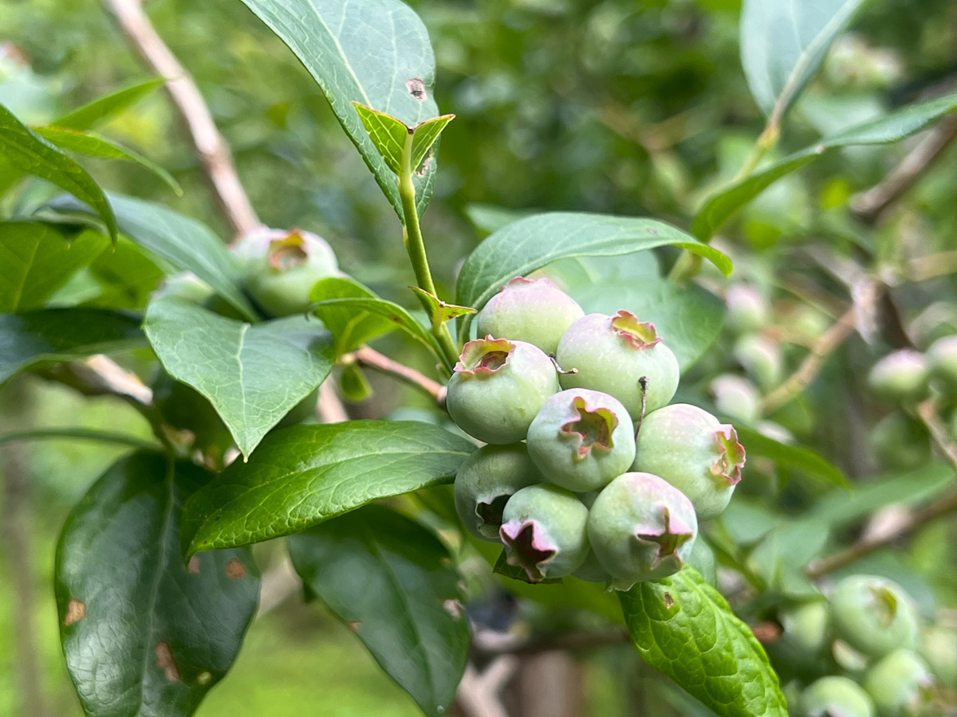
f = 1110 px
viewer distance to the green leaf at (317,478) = 12 cm
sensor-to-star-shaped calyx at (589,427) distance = 11 cm
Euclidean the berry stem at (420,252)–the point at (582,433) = 3 cm
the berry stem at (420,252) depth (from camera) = 12 cm
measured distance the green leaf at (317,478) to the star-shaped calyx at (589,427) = 3 cm
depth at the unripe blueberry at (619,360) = 11 cm
